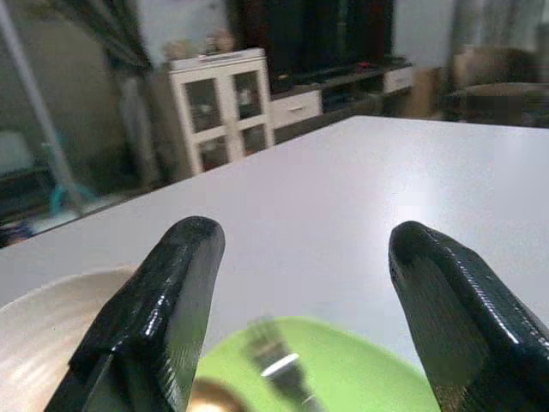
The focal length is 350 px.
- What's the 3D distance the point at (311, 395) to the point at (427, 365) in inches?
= 6.6
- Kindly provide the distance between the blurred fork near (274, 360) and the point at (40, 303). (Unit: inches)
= 8.5
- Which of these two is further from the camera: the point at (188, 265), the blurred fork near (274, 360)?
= blurred fork near (274, 360)
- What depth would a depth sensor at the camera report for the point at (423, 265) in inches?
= 3.1
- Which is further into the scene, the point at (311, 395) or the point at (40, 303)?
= point at (40, 303)
